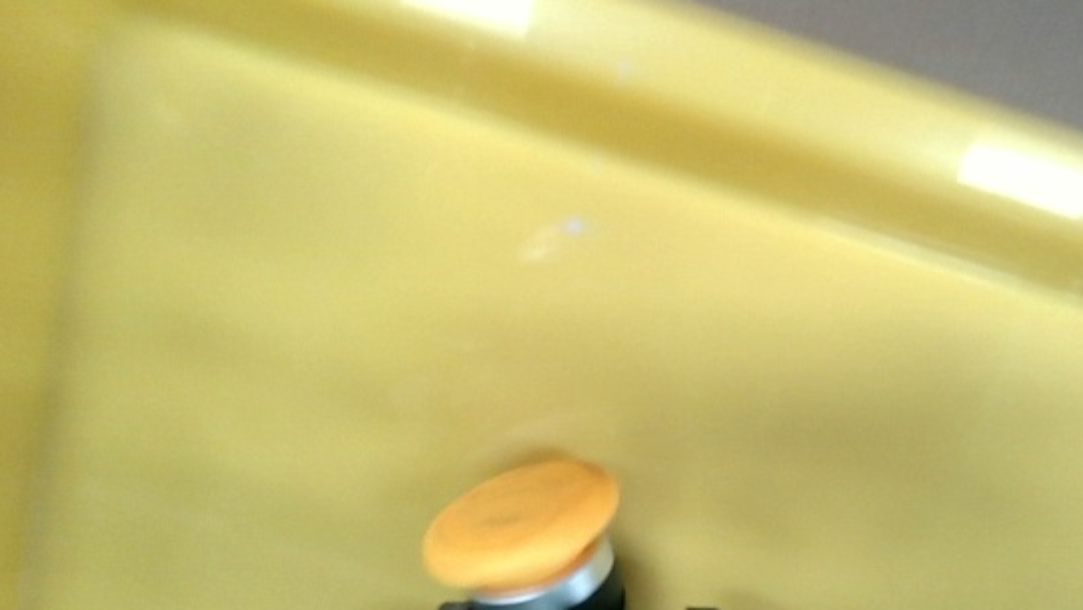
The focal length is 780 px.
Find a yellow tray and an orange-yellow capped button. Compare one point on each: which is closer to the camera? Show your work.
Yellow tray: at (832, 371), depth ≈ 16.2 cm
Orange-yellow capped button: at (528, 537), depth ≈ 14.0 cm
Compare the depths: 14.0 < 16.2
Answer: orange-yellow capped button
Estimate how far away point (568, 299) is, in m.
0.157
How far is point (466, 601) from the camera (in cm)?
15.7
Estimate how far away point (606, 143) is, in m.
0.147
